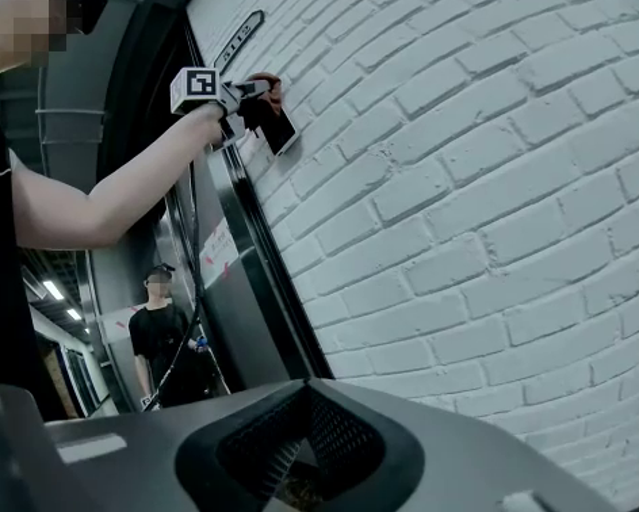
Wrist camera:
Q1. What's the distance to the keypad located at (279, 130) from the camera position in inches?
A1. ~15 inches

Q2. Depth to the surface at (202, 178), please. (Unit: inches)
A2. ~40 inches

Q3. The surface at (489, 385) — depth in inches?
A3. ~9 inches

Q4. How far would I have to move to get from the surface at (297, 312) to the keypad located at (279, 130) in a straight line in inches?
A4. ~15 inches

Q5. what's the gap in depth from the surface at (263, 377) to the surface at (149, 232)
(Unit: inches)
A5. ~36 inches

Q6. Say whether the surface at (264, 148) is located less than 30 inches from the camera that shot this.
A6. yep

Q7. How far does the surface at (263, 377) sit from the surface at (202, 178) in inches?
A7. ~44 inches

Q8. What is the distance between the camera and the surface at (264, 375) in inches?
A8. ~35 inches

